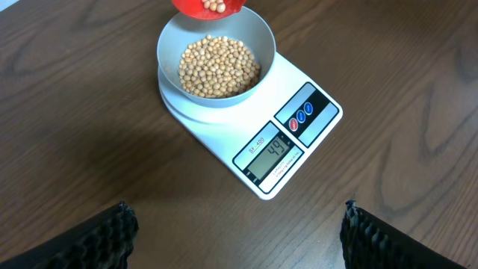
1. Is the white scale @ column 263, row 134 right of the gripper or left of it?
Right
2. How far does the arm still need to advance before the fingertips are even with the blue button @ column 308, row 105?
21.4 centimetres
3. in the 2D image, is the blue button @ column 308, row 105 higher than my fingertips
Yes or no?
Yes
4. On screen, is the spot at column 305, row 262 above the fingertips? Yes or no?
No
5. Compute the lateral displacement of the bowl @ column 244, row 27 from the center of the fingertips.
0.4 centimetres right
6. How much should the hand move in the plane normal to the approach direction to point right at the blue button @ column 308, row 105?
8.3 centimetres right, then 2.7 centimetres down
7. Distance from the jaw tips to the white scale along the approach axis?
18.4 centimetres
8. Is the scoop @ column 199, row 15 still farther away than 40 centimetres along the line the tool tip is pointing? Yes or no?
No
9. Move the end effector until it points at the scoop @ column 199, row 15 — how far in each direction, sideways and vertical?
3.6 centimetres left, then 7.3 centimetres up
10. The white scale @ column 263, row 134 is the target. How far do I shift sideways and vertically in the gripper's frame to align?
2.6 centimetres right, then 5.2 centimetres down
